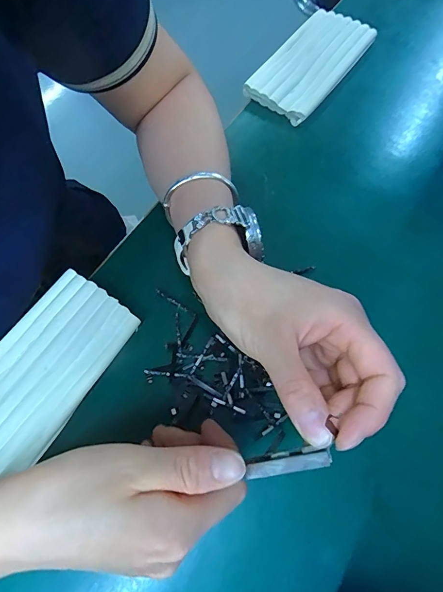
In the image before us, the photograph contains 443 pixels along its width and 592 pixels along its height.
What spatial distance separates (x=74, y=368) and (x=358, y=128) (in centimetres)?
37.8

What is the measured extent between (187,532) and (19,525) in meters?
0.07

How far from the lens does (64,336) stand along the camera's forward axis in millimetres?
280

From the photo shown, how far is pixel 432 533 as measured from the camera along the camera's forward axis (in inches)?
10.51

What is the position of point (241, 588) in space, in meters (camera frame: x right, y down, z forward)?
(0.012, 0.185, 0.242)

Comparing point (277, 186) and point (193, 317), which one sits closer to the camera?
point (193, 317)

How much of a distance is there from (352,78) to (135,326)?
0.39 metres

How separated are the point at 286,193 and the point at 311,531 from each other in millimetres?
320

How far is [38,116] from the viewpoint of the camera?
21.4 centimetres

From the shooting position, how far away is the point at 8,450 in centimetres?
24.3

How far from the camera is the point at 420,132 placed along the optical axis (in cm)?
40.5

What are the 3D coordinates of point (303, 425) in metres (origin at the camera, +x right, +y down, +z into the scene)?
(0.040, 0.063, 0.186)

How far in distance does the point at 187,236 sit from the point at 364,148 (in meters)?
0.26

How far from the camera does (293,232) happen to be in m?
0.44

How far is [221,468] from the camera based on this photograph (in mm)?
183

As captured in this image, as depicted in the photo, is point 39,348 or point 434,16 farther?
point 434,16

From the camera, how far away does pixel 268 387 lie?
0.29 meters

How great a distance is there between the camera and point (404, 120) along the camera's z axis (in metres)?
0.41

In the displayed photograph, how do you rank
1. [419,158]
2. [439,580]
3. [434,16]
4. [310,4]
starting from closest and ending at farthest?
[439,580] → [419,158] → [434,16] → [310,4]

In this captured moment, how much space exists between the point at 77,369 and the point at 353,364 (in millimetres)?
193

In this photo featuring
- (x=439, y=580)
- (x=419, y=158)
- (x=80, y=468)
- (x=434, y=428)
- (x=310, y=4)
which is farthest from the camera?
(x=310, y=4)

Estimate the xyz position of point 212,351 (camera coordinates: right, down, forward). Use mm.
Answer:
(-7, 43, 292)
